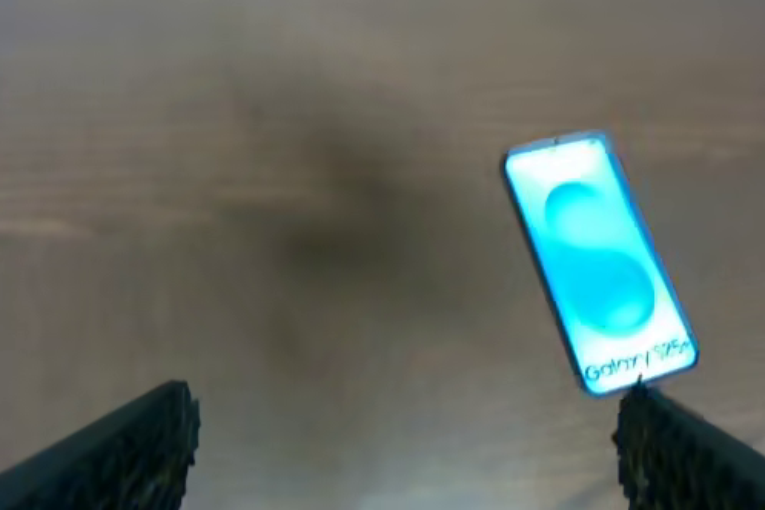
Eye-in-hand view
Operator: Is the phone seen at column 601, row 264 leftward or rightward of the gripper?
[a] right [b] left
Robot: a
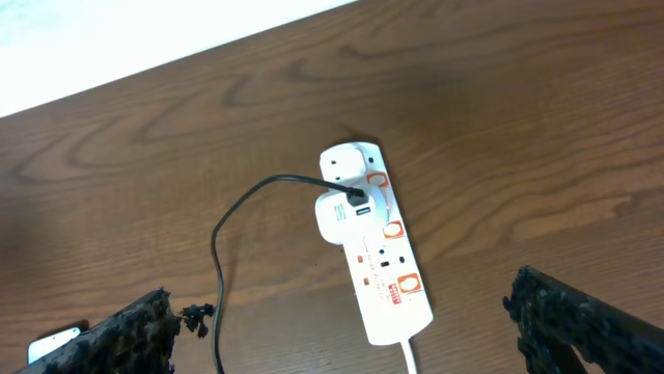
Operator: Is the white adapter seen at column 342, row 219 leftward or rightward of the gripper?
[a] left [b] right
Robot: b
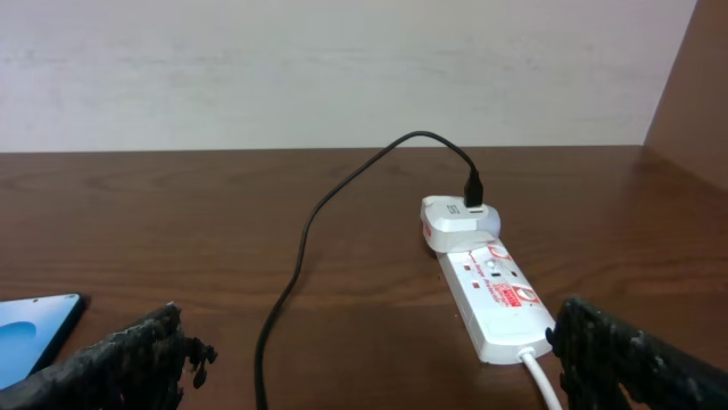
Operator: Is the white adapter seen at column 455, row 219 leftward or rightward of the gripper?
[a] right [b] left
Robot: a
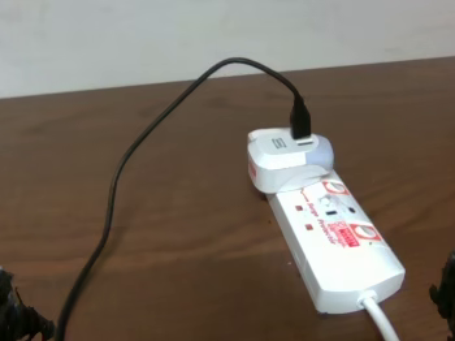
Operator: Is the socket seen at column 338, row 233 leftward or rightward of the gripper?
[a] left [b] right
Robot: b
